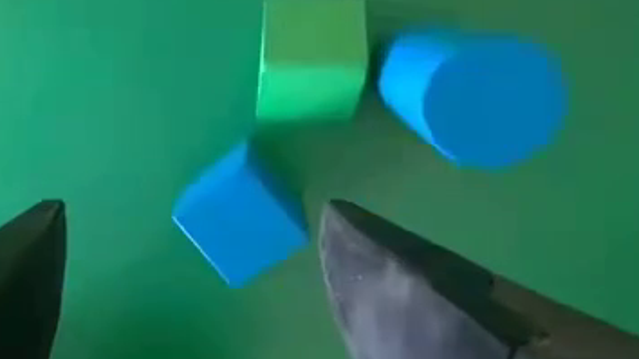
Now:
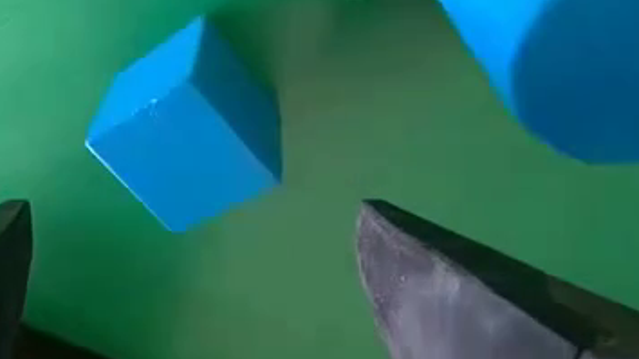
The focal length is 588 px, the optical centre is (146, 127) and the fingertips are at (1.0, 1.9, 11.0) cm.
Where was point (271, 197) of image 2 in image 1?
[304, 253]
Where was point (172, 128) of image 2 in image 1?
[233, 200]
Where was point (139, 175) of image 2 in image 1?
[209, 234]
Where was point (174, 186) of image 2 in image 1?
[236, 243]
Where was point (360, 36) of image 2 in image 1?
[352, 147]
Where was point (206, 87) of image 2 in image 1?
[254, 170]
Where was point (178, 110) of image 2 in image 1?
[236, 186]
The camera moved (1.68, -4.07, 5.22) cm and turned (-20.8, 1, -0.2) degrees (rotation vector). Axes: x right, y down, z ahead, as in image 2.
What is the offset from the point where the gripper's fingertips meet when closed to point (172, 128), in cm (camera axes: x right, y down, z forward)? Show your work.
In image 1: (233, 200)
Lens distortion: small
Corrected for the turn = (233, 200) rotated by (20.8, -1, 0.2) degrees = (224, -16)
Shift in y = -16 - 128 = -144 px
Pixels from centre = -16 - 127 = -143 px
Depth = (focal length * move down - pixels from centre * move ahead) / shift = (588 * (-4.07) - (-143) * 5.22) / (-144) = (-2393.16 - (-746.46)) / (-144) = -1646.7 / (-144) = 11.4 cm
Right of the camera = (x - centre x) * depth / focal length = (172 - 146) * 11.4 / 588 = 0.5 cm
Down from the camera = (y - centre y) * depth / focal length = (128 - 127) * 11.4 / 588 = 0.0 cm
From the fingertips = (right, down, depth) - fingertips = (0.5, 0.0, 11.4) - (1.0, 1.9, 11.0) = (-0.5, -1.9, 0.4) cm
Between the fingers? maybe
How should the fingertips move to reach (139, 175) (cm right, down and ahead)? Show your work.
In image 1: (209, 234)
Lens distortion: small
Corrected for the turn = (209, 234) rotated by (20.8, -1, 0.2) degrees = (199, 18)
Shift in y = 18 - 175 = -157 px
Pixels from centre = 18 - 127 = -109 px
Depth = (focal length * move down - pixels from centre * move ahead) / shift = (588 * (-4.07) - (-109) * 5.22) / (-157) = (-2393.16 - (-568.98)) / (-157) = -1824.18 / (-157) = 11.6 cm
Right of the camera = (x - centre x) * depth / focal length = (139 - 146) * 11.6 / 588 = -0.1 cm
Down from the camera = (y - centre y) * depth / focal length = (175 - 127) * 11.6 / 588 = 0.9 cm
From the fingertips = (right, down, depth) - fingertips = (-0.1, 0.9, 11.6) - (1.0, 1.9, 11.0) = (-1.1, -1.0, 0.6) cm
Between the fingers? maybe
